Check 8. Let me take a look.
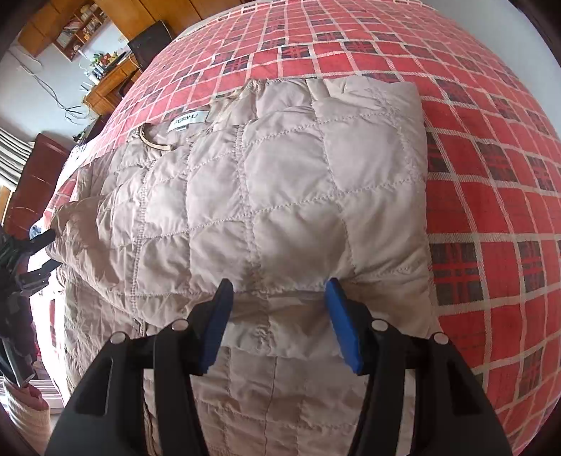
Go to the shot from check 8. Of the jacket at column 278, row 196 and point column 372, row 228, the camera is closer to point column 372, row 228.
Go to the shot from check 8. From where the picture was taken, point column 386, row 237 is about 0.11 m away.
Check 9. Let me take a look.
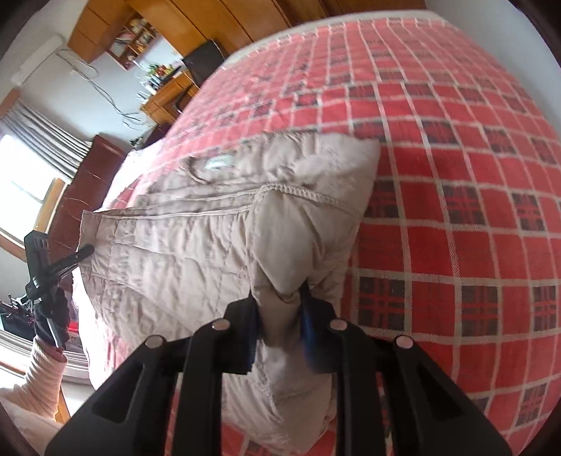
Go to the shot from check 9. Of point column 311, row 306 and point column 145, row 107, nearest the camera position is point column 311, row 306.
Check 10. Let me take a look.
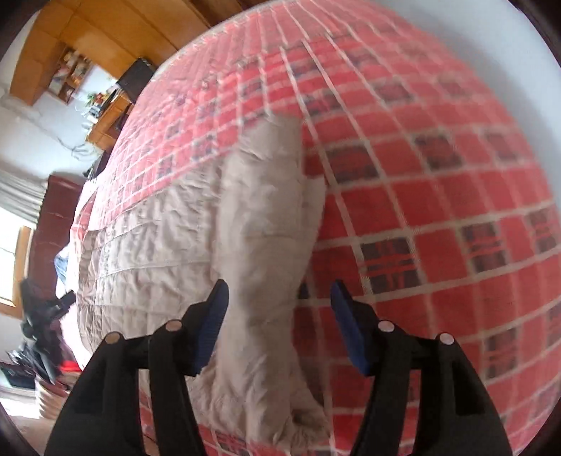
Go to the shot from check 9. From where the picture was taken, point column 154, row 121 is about 2.49 m away.
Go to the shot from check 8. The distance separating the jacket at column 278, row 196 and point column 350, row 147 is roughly 0.06 m.
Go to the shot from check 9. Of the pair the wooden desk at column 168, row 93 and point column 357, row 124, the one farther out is the wooden desk at column 168, row 93.
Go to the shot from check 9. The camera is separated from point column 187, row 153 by 0.46 m.
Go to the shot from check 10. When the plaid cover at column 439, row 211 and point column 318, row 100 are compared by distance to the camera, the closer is the plaid cover at column 439, row 211.
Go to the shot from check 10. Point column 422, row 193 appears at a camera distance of 0.16 m.
